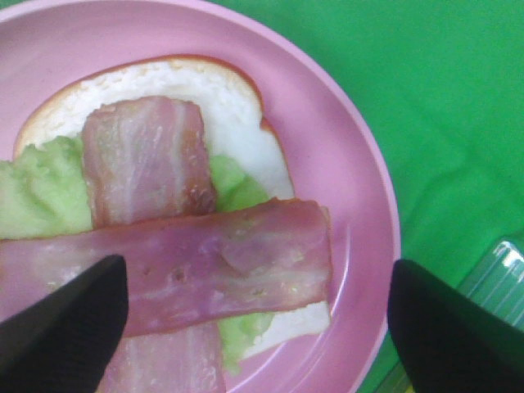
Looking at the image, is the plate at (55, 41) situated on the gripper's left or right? Left
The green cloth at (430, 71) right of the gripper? Yes
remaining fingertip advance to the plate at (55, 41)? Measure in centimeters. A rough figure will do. 5 centimeters
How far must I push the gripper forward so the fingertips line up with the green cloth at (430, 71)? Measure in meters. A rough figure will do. 0.09 meters
